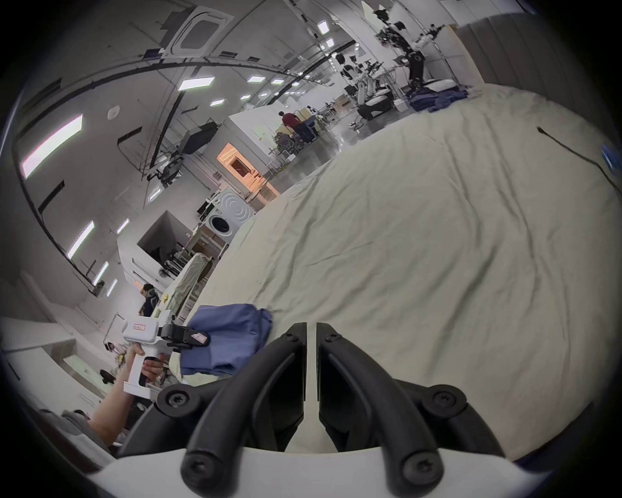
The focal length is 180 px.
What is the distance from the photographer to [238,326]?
0.35m

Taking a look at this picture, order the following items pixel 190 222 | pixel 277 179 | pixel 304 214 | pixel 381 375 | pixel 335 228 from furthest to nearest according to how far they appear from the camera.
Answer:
pixel 190 222
pixel 277 179
pixel 304 214
pixel 335 228
pixel 381 375

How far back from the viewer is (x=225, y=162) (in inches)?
266.93

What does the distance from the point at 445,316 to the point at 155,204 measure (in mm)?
8440

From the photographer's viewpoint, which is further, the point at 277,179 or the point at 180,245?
the point at 180,245

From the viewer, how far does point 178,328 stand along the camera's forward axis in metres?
0.33

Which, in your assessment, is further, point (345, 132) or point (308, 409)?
point (345, 132)

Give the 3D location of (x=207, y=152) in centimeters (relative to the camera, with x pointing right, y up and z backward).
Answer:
(-449.0, 420.0, -652.7)

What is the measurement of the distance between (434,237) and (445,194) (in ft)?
0.36

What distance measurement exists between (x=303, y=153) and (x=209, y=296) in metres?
5.75

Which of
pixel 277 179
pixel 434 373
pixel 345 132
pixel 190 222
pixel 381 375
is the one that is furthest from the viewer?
pixel 190 222

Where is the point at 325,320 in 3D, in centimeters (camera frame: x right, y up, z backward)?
(2.4, -12.0, -29.6)

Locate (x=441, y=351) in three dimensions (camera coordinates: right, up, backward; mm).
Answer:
(147, -116, -153)

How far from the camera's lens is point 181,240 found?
672.4 cm

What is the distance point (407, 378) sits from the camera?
0.522 ft

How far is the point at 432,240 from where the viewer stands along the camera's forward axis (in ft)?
0.83

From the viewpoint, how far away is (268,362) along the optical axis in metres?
0.07

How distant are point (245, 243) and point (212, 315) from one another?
667 millimetres

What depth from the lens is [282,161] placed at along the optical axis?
21.208 ft

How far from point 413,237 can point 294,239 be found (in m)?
0.37

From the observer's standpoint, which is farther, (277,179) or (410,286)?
(277,179)

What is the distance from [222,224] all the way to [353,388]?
3.42 m

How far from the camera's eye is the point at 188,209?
6389mm
